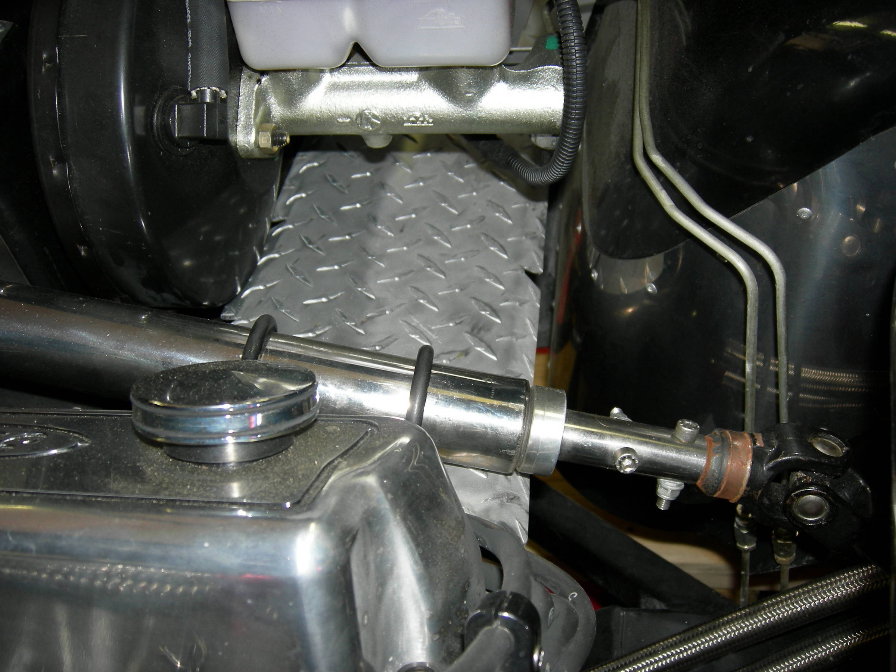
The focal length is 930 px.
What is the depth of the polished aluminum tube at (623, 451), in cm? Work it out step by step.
Opposite edges: (562, 434), (706, 463)
True span ≈ 6.6 cm
Apparent span = sqrt((706 - 562)^2 + (463 - 434)^2) = 147 px
Depth = focal length * true span / apparent span = 930 * 6.6 / 147 = 41.8 cm
